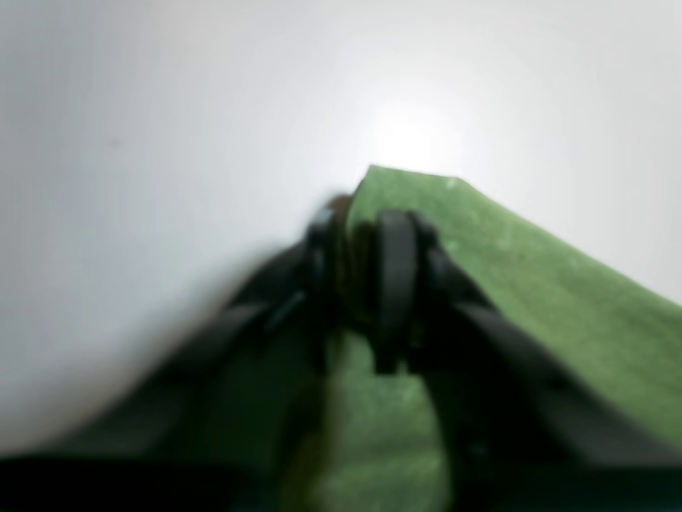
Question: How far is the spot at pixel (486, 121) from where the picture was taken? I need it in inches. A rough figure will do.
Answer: 6 in

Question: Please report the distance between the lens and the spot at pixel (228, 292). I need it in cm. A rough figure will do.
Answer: 13 cm

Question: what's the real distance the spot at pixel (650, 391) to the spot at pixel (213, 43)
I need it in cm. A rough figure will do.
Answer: 21 cm

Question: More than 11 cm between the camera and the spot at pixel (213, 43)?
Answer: yep

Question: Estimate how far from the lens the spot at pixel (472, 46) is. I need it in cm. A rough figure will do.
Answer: 16 cm

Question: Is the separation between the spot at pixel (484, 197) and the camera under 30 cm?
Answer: yep

